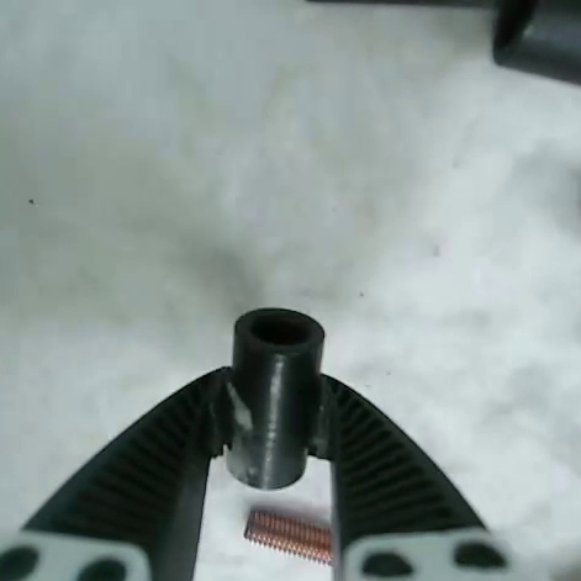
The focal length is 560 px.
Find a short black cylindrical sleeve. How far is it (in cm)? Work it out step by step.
Pixel: (275, 358)
Opposite edges: (264, 489), (282, 310)
Span in the image = √((282 - 264)² + (489 - 310)²) = 180 px
True span ≈ 3.6 cm
Depth = focal length · true span / span in the image = 560 · 3.6 / 180 = 11.2 cm
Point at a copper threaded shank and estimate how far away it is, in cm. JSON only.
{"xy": [288, 532], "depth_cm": 15.4}
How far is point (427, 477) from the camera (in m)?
0.092
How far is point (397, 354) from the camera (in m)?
0.129
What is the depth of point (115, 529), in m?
0.081
